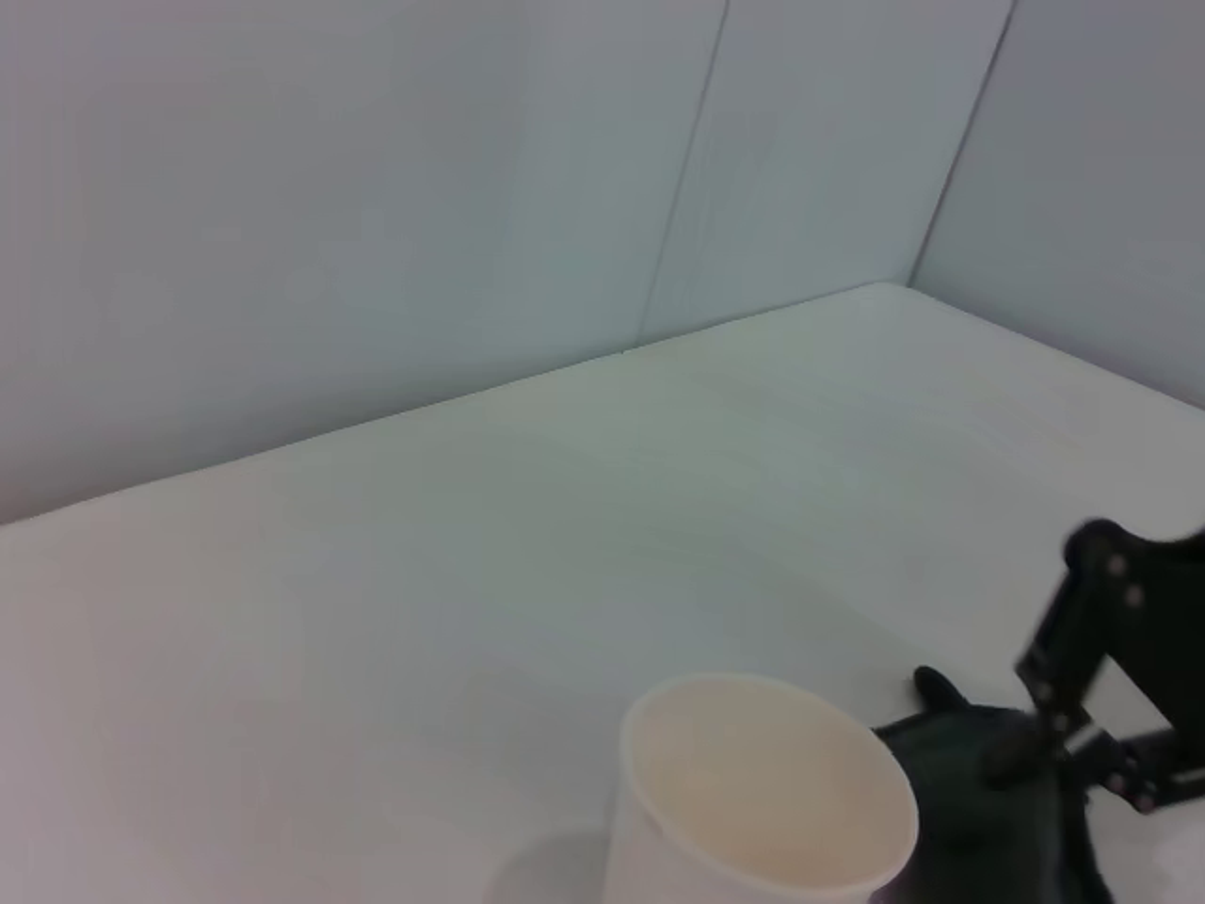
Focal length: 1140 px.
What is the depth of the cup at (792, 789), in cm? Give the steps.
Physical size ≈ 7.3 cm
Opposite edges: (622, 789), (910, 789)
Apparent size = 910 - 622 = 288 px
Depth = focal length · physical size / apparent size = 1140 · 7.3 / 288 = 28.9 cm
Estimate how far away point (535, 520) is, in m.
0.509
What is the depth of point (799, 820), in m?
0.307
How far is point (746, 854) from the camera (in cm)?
31.4
